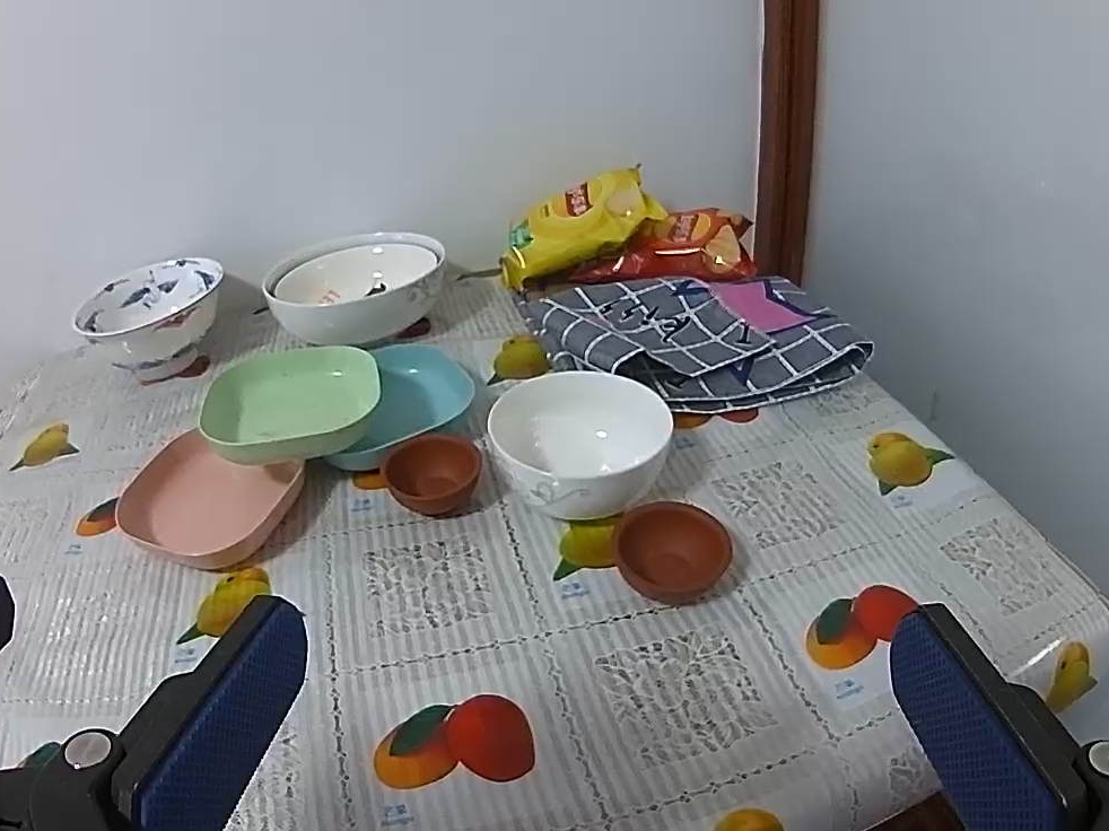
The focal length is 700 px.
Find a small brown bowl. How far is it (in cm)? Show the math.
Position in the image: (674, 552)
Endpoints: (631, 509), (710, 587)
Span in pixels = √((710 − 631)² + (587 − 509)²) = 111 px
True span ≈ 6.8 cm
Depth = focal length × true span ÷ span in pixels = 700 × 6.8 ÷ 111 = 42.9 cm
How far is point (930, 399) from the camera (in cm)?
70.8
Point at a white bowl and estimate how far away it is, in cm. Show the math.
Position in the image: (581, 439)
Endpoints: (490, 445), (669, 445)
Span in pixels = 669 − 490 = 179 px
True span ≈ 11.8 cm
Depth = focal length × true span ÷ span in pixels = 700 × 11.8 ÷ 179 = 46.1 cm
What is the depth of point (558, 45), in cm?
72.6
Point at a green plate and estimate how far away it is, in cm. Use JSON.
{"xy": [279, 404], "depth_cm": 52.8}
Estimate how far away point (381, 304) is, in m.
0.623
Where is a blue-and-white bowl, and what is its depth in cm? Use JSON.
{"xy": [122, 313], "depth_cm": 65.7}
